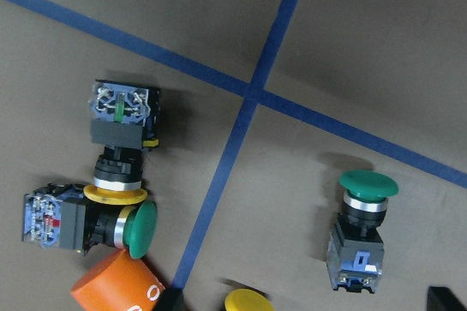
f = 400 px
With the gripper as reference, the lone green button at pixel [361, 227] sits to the right.
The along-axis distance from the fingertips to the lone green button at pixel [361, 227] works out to 10 centimeters.
